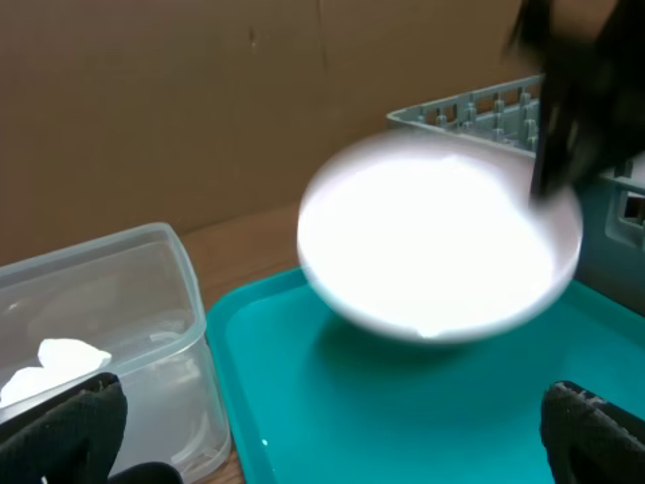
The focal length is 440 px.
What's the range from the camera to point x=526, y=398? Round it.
11 inches
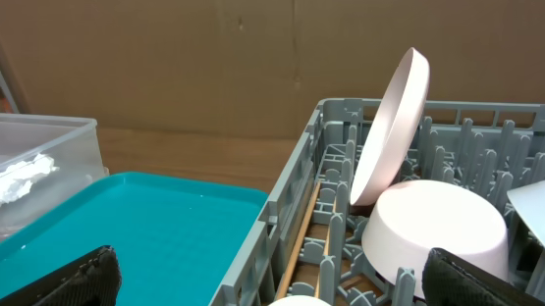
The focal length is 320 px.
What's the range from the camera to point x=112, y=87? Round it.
29 inches
